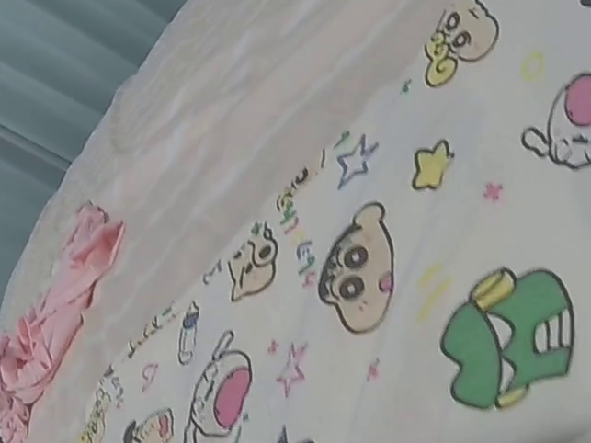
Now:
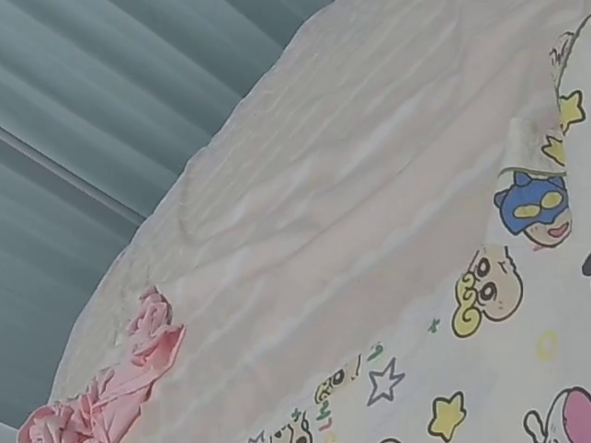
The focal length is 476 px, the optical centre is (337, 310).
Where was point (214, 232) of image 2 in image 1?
[151, 133]
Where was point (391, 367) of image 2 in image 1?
[361, 144]
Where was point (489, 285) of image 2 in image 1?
[461, 35]
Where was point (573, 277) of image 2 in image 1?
out of view
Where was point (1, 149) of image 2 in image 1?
out of view
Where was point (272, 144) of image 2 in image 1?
[207, 40]
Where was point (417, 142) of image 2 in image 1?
out of view
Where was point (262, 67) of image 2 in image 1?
out of view
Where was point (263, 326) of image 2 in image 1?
[211, 179]
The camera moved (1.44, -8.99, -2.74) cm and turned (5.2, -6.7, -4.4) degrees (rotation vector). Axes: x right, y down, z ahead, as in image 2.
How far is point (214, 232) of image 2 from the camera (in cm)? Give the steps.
Match in image 1: (151, 133)
Lens distortion: too large to triangulate
Depth ≈ 68.3 cm
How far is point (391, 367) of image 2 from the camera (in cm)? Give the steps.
Match in image 1: (361, 144)
Lens distortion: small
Corrected for the turn = (361, 144) rotated by (-5.2, 6.7, 4.4) degrees = (427, 194)
Disparity in y = 194 − 367 = -173 px
Pixels from centre = 194 − 310 = -116 px
Depth = (focal length × move down − pixels from centre × move ahead) / disparity = (476 × (-8.99) − (-116) × (-2.74)) / (-173) = (-4279.24 − 317.84) / (-173) = -4597.08 / (-173) = 26.6 cm
